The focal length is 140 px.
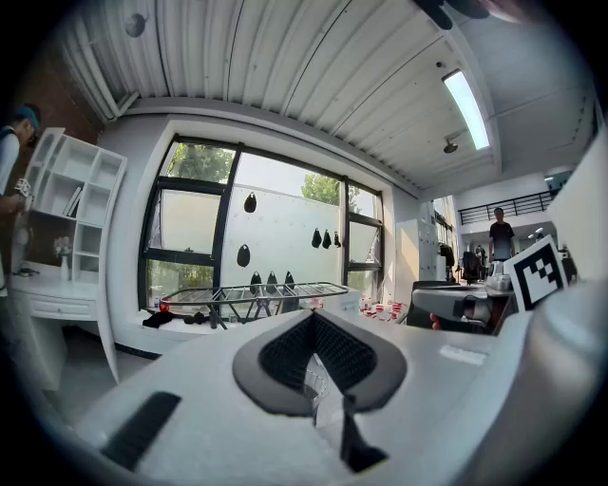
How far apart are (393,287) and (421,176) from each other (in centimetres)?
226.3

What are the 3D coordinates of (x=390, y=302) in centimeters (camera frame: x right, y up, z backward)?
(141.4, -106.7, -214.9)

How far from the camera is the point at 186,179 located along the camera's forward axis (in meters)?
1.286

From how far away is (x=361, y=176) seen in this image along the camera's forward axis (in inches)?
87.00

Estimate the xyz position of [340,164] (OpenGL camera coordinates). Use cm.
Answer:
(48.2, 113.0, -197.3)

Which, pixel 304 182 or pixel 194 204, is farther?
pixel 304 182

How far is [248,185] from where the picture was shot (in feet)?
5.468

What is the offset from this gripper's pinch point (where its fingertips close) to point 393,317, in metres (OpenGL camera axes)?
(0.991, -0.854, -1.306)

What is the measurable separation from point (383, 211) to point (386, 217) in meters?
0.161

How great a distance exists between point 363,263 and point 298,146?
6.583ft

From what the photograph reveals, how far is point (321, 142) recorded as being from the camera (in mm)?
1691

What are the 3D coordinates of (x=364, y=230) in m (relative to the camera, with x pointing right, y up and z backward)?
(0.984, 0.176, -2.420)

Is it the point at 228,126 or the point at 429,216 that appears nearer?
the point at 228,126

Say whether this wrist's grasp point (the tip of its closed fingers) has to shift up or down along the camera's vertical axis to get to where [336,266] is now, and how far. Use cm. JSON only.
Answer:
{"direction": "down", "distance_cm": 33.8}

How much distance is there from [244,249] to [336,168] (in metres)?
1.775

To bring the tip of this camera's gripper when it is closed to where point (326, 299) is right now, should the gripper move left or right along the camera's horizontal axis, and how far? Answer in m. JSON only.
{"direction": "right", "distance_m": 0.190}

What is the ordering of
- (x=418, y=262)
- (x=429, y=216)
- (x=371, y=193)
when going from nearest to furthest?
(x=418, y=262) < (x=371, y=193) < (x=429, y=216)

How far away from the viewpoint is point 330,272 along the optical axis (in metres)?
2.048

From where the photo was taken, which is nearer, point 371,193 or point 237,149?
point 237,149

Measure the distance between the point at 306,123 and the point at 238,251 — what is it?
1.837 meters

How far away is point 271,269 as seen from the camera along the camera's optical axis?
1.695m

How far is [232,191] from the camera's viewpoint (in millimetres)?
1521

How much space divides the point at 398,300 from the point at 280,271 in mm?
1943

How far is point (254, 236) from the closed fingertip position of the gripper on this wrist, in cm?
167.3

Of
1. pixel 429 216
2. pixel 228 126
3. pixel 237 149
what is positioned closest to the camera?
pixel 228 126

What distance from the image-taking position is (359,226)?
2376mm

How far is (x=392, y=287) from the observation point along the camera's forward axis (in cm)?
217.8
